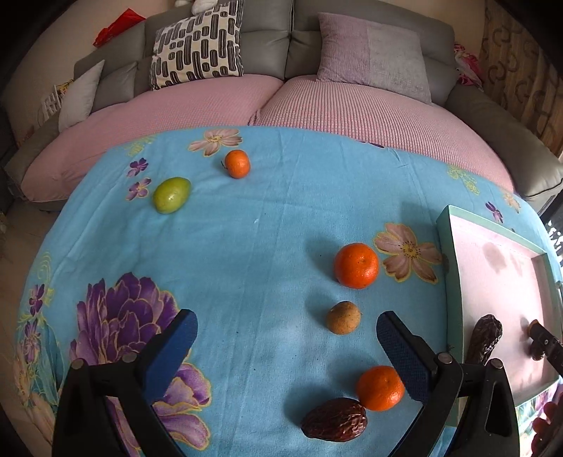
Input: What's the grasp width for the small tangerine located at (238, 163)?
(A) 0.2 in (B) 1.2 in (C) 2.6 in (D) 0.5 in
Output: B
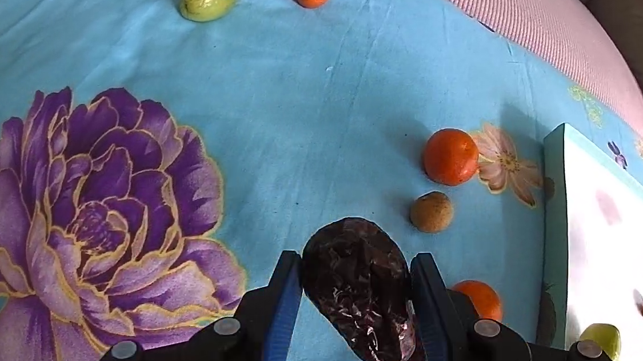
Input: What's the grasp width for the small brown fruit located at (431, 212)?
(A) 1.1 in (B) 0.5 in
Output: A
